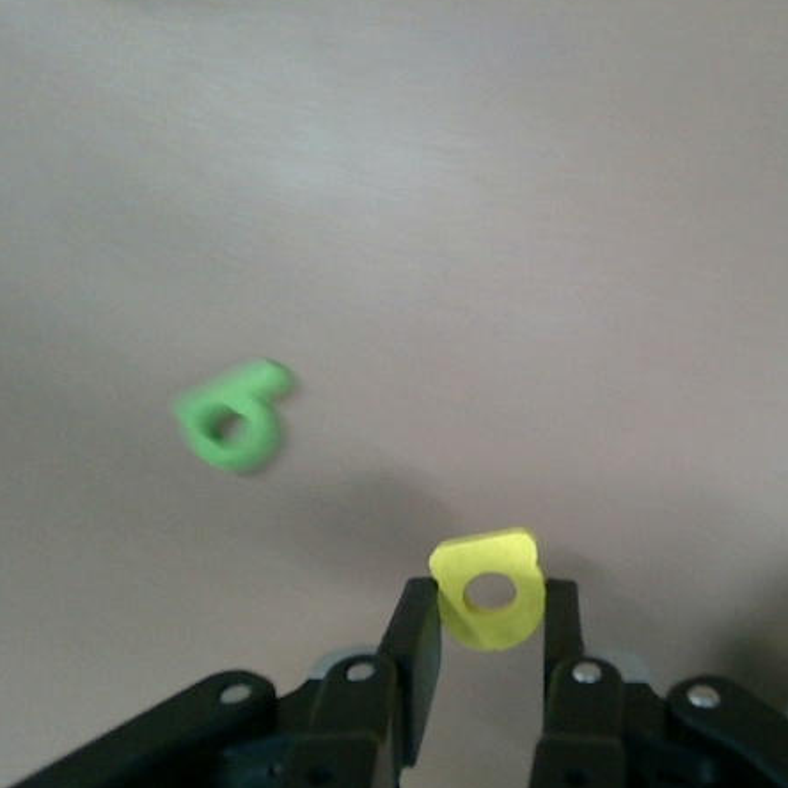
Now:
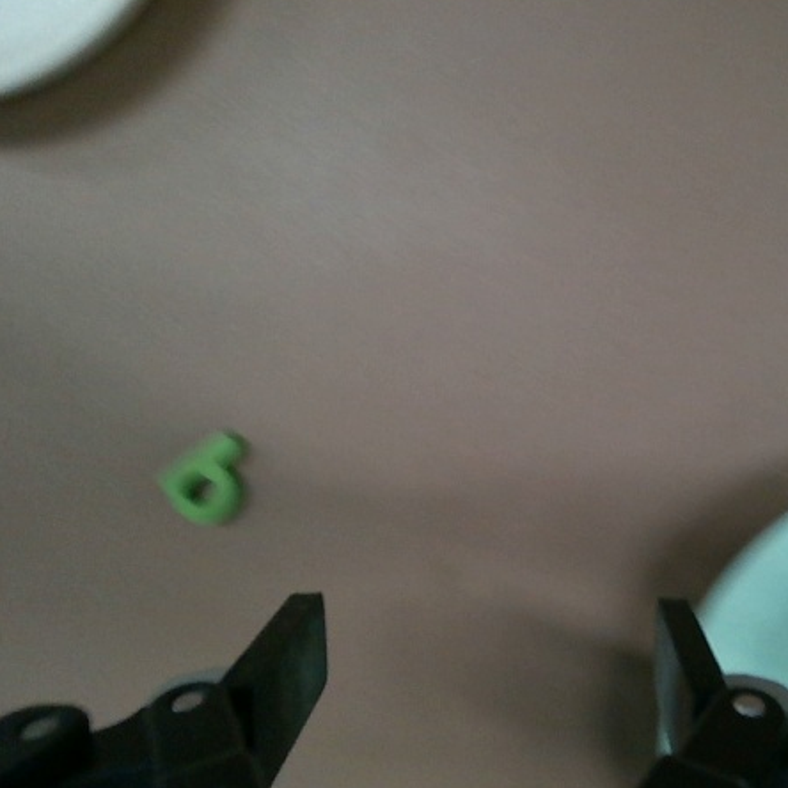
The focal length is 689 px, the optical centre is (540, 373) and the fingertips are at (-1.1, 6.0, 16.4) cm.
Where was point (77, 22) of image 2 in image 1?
out of view
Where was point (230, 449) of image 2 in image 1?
[273, 381]
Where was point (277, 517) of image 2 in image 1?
[318, 476]
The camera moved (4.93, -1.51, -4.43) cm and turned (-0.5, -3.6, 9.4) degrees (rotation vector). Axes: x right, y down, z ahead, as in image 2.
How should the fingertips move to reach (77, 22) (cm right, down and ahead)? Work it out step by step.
Match in image 1: out of view, so can't triangulate
Depth by eye ≈ 23.9 cm
Right of the camera ≈ -16.3 cm
Down from the camera ≈ -12.4 cm
From the fingertips = (right, down, depth) - fingertips = (-16.3, -12.4, 23.9) - (-1.1, 6.0, 16.4) = (-15.2, -18.4, 7.5) cm
Would closing now pinch that exact spot? no
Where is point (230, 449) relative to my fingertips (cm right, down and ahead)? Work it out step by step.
Match in image 1: (273, 381)
Lens distortion: small
Without the rotation = (273, 381) rotated by (0.5, 3.6, -9.4) degrees = (326, 414)
Disparity in x = 326 - 230 = 96 px
Pixels from centre = 326 - 540 = -214 px
Depth = (focal length × move right - pixels from centre × move ahead) / disparity = (689 × 4.93 - (-214) × (-4.43)) / 96 = (3396.77 - 948.02) / 96 = 2448.75 / 96 = 25.5 cm
Right of the camera = (x - centre x) × depth / focal length = (230 - 540) × 25.5 / 689 = -11.5 cm
Down from the camera = (y - centre y) × depth / focal length = (449 - 373) × 25.5 / 689 = 2.8 cm
From the fingertips = (right, down, depth) - fingertips = (-11.5, 2.8, 25.5) - (-1.1, 6.0, 16.4) = (-10.4, -3.2, 9.1) cm
Would closing now pinch that exact spot? no
